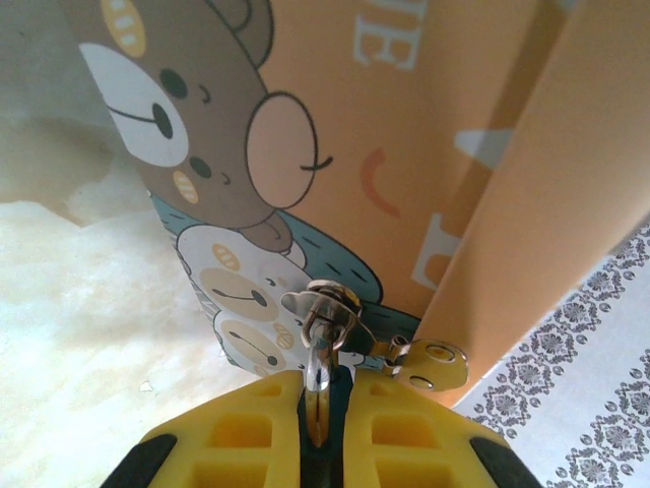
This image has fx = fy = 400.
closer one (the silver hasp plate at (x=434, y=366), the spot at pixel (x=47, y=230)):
silver hasp plate at (x=434, y=366)
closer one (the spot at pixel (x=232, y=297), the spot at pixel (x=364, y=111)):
spot at pixel (x=364, y=111)
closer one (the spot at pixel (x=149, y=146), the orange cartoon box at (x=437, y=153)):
orange cartoon box at (x=437, y=153)
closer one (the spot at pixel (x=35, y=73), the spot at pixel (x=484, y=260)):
spot at pixel (x=484, y=260)
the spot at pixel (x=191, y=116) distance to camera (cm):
6.9
